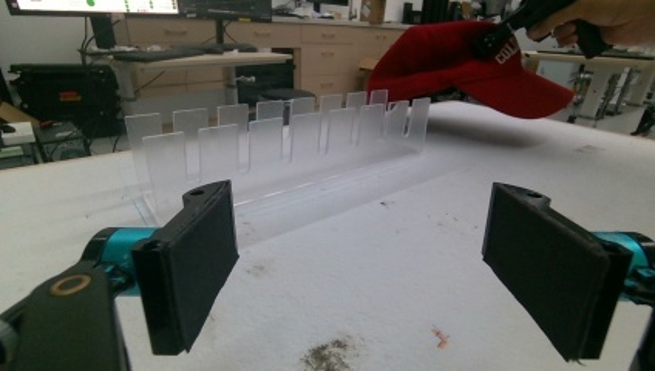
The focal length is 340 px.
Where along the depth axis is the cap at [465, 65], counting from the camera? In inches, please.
~17.8 inches
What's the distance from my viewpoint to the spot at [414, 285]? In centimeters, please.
~20.1 centimeters
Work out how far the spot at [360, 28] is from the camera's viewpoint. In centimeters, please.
~294.5 centimeters
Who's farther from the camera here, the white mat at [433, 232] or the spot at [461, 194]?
the spot at [461, 194]
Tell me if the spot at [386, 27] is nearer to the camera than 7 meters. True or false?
true
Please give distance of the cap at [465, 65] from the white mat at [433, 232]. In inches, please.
~11.7 inches
